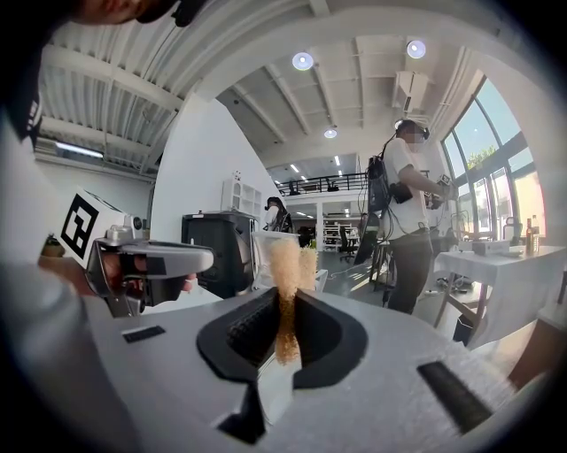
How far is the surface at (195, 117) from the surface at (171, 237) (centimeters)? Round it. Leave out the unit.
128
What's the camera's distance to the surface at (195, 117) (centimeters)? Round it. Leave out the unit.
104
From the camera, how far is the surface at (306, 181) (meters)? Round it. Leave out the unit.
6.50
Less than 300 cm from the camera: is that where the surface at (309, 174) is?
no
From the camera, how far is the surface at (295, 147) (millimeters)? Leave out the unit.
6055
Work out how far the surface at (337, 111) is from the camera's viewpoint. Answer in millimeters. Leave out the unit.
4276
